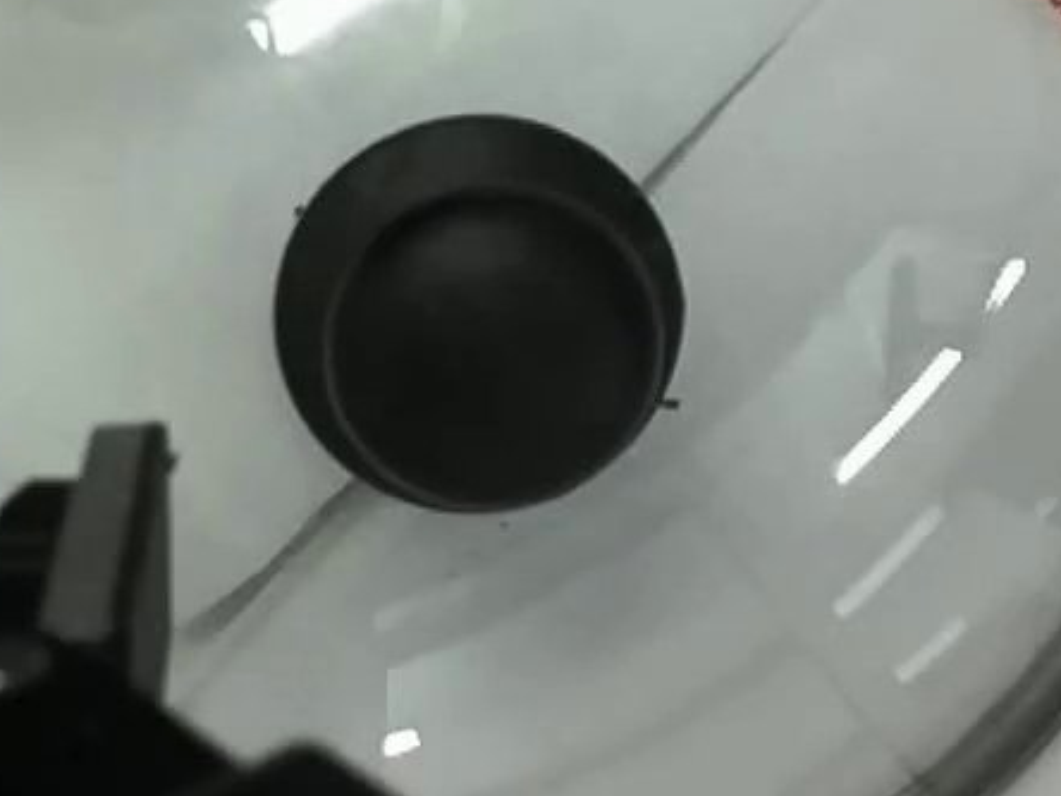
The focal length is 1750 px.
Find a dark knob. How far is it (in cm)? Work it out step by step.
Pixel: (483, 271)
Edges: (276, 313), (682, 313)
Apparent size = 682 - 276 = 406 px
Actual size ≈ 5.7 cm
Depth = focal length * actual size / apparent size = 1750 * 5.7 / 406 = 24.6 cm
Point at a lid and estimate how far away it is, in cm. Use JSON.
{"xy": [462, 75], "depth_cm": 28.7}
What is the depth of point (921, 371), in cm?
29.3
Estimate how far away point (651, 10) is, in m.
0.284
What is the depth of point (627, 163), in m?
0.289
